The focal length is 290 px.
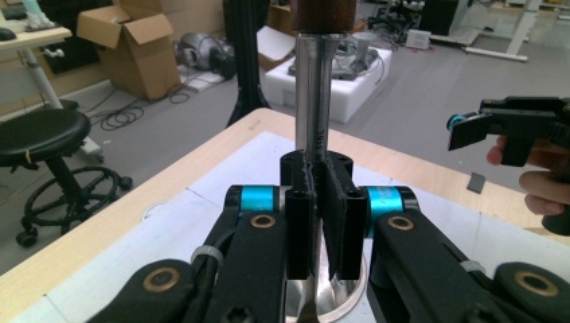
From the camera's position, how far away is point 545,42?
2973 mm

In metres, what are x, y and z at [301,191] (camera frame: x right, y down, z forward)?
(0.004, 0.008, 0.079)

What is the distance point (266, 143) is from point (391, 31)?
3.400 m

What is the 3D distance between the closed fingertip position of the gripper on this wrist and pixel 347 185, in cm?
3.2

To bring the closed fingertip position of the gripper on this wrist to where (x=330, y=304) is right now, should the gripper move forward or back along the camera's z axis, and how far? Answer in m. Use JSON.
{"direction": "forward", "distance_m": 0.191}

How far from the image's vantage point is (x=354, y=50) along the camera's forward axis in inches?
84.74

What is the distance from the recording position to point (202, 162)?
0.525 m

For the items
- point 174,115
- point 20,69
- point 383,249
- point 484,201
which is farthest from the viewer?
point 174,115

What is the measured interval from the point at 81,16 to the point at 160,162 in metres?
1.220

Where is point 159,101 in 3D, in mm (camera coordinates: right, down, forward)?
(-903, -430, 2088)

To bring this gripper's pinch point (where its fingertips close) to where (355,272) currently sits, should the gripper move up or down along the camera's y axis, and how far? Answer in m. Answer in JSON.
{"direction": "down", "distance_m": 0.023}

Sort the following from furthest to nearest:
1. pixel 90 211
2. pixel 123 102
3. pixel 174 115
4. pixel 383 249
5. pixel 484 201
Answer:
pixel 123 102 → pixel 174 115 → pixel 90 211 → pixel 484 201 → pixel 383 249

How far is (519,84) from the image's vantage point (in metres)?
2.287

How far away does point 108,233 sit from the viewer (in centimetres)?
39.9

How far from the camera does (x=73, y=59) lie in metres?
2.153

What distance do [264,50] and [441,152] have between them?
1.624m

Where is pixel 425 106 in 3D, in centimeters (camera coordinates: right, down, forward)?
(96.6, -37.6, 200.2)

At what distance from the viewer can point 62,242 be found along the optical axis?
1.274 ft

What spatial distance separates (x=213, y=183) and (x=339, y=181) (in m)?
0.397

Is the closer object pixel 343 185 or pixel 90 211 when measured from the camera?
pixel 343 185

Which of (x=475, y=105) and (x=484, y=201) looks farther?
(x=475, y=105)

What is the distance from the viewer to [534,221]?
41.5 centimetres

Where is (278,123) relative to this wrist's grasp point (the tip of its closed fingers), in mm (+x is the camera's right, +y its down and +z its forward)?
(-23, -90, 514)

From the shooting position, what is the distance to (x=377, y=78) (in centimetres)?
211.8

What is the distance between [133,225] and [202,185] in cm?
11.0

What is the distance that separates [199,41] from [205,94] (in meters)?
0.499

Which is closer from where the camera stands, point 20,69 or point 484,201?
point 484,201
